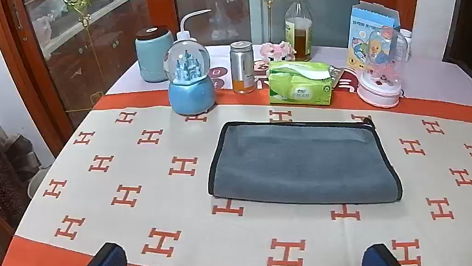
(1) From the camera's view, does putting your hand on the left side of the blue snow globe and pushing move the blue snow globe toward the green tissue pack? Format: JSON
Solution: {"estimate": "yes"}
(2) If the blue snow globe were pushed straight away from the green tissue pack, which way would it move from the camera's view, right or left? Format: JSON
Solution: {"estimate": "left"}
